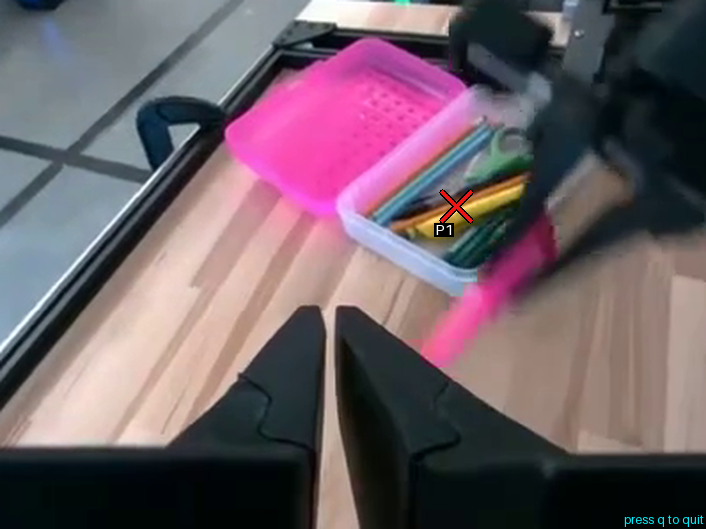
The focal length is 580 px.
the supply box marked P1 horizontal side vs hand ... Right
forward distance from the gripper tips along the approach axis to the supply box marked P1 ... 341 mm
